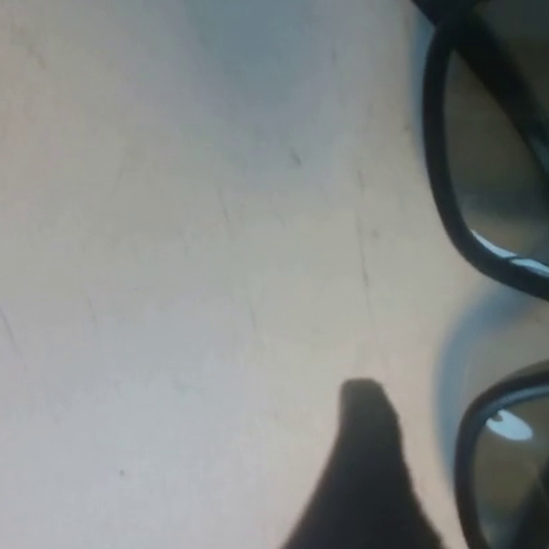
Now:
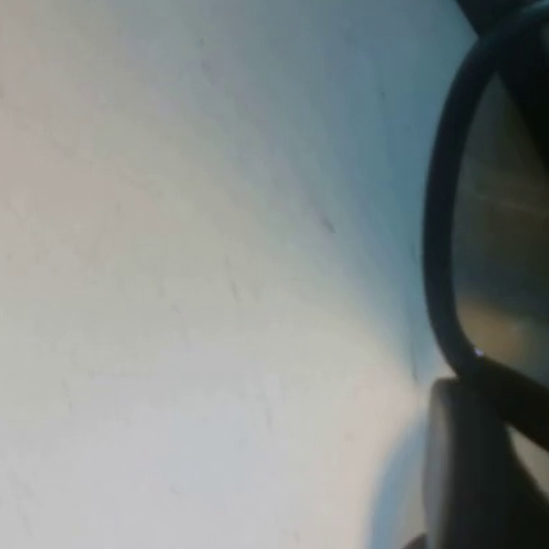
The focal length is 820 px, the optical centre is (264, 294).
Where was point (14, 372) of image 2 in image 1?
[42, 297]
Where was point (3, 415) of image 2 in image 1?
[32, 335]
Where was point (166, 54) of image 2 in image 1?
[168, 36]
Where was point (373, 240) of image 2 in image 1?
[329, 177]
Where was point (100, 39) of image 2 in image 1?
[118, 25]
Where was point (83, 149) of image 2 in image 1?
[102, 111]
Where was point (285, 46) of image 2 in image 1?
[259, 29]
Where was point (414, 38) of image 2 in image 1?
[354, 22]
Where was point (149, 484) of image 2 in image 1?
[154, 388]
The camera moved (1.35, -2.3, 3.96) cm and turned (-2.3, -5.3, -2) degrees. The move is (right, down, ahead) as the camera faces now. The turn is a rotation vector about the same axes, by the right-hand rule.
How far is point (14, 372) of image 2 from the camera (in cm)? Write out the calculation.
Match in image 1: (42, 297)
Lens distortion: small
Corrected for the turn = (42, 297) rotated by (2.3, 5.3, 2) degrees = (122, 258)
Disparity in y = 258 - 372 = -114 px
Pixels from centre = 258 - 294 = -36 px
Depth = (focal length · move down - pixels from centre · move ahead) / disparity = (820 · (-2.3) - (-36) · 3.96) / (-114) = (-1886 - (-142.56)) / (-114) = -1743.44 / (-114) = 15.3 cm
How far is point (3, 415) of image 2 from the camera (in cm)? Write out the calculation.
Match in image 1: (32, 335)
Lens distortion: small
Corrected for the turn = (32, 335) rotated by (2.3, 5.3, 2) degrees = (112, 295)
Disparity in y = 295 - 415 = -120 px
Pixels from centre = 295 - 294 = 1 px
Depth = (focal length · move down - pixels from centre · move ahead) / disparity = (820 · (-2.3) - 1 · 3.96) / (-120) = (-1886 - 3.96) / (-120) = -1889.96 / (-120) = 15.7 cm
